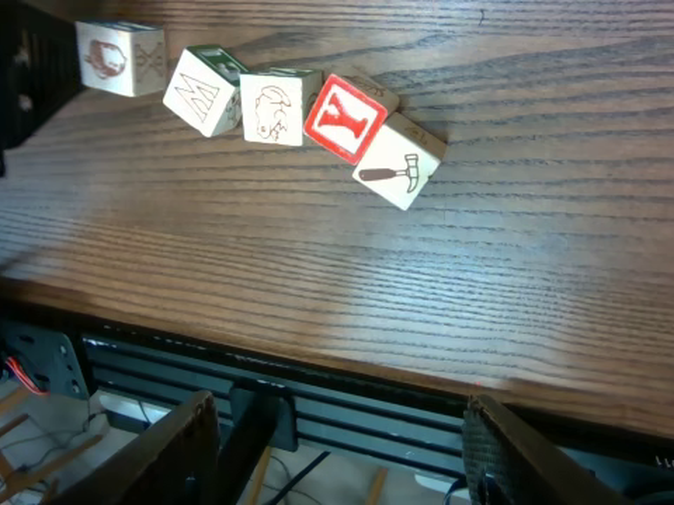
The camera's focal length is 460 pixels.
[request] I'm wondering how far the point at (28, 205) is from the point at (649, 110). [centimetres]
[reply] Best guess: 38.0 centimetres.
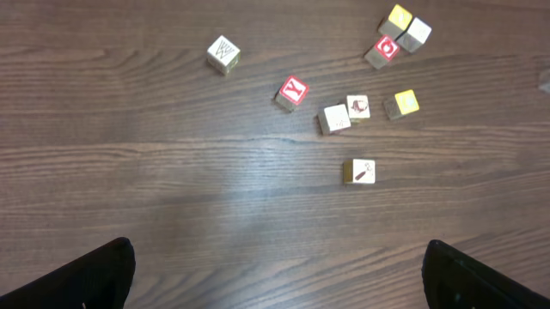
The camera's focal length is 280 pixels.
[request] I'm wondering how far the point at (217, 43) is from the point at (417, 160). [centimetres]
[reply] Best guess: 32.1 centimetres.
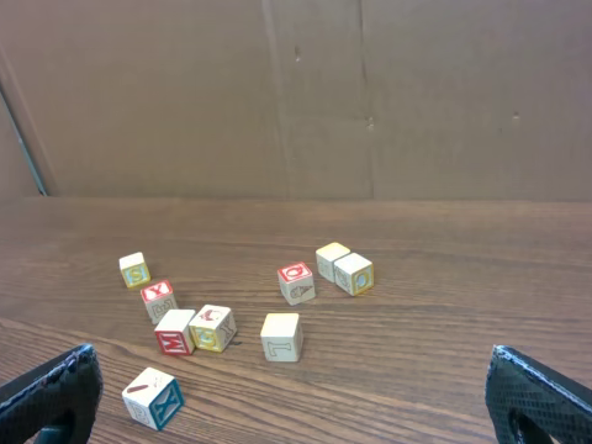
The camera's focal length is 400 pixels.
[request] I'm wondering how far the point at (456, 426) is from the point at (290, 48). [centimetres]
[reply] Best guess: 52.9 centimetres.
